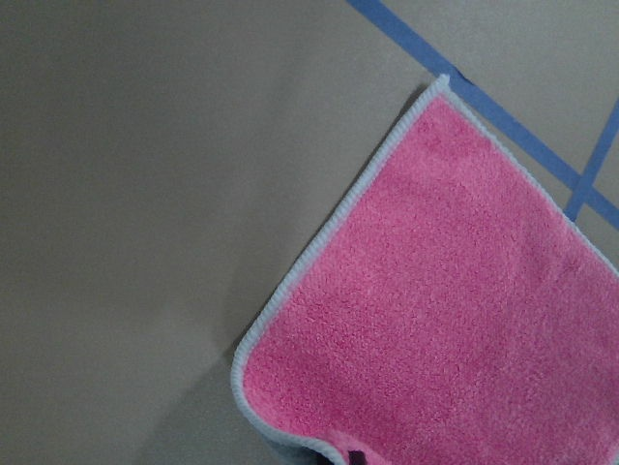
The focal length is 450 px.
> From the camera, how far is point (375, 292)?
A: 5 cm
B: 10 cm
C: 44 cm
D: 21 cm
D: 21 cm
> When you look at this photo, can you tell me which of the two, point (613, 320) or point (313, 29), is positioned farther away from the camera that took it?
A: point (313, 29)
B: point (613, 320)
B: point (613, 320)
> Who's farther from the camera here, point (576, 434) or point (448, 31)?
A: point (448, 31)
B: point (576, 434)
B: point (576, 434)
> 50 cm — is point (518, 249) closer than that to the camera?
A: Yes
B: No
A: Yes
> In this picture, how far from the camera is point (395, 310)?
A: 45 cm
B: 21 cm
B: 21 cm
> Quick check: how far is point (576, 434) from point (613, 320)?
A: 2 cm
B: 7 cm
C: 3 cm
B: 7 cm
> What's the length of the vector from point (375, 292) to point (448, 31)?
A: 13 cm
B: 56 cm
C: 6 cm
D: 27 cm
A: 13 cm
